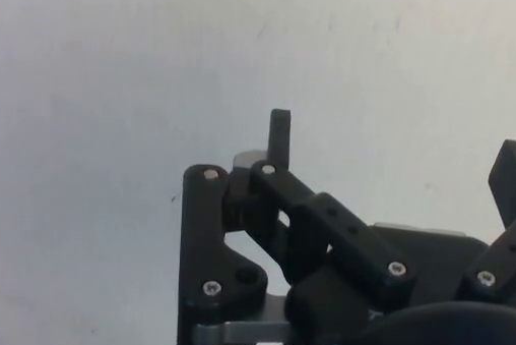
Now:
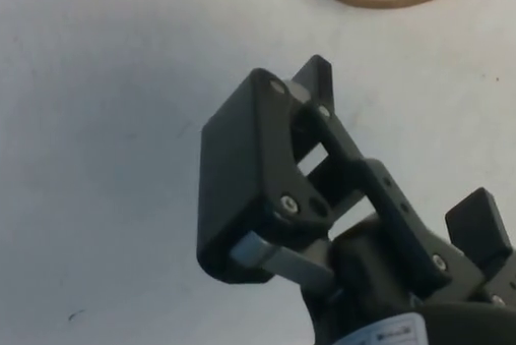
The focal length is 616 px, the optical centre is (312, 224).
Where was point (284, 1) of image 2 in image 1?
out of view
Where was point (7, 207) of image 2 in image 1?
[128, 102]
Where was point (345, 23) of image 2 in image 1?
out of view
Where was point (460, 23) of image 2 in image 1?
out of view
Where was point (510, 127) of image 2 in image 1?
out of view
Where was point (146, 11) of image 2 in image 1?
out of view
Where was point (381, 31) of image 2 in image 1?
out of view
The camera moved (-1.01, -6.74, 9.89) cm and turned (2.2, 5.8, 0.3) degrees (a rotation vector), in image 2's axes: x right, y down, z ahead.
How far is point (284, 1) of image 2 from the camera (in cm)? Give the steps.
In image 1: out of view, so can't triangulate
Depth ≈ 31.9 cm
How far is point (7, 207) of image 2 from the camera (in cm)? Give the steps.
In image 1: (128, 102)
Lens distortion: small
Corrected for the turn = (128, 102) rotated by (-2.2, -5.8, -0.3) degrees = (59, 124)
Disparity in y = 124 − 207 = -83 px
Pixels from centre = 124 − 224 = -100 px
Depth = (focal length × move down − pixels from centre × move ahead) / disparity = (616 × (-6.74) − (-100) × 9.89) / (-83) = (-4151.84 − (-989)) / (-83) = -3162.84 / (-83) = 38.1 cm
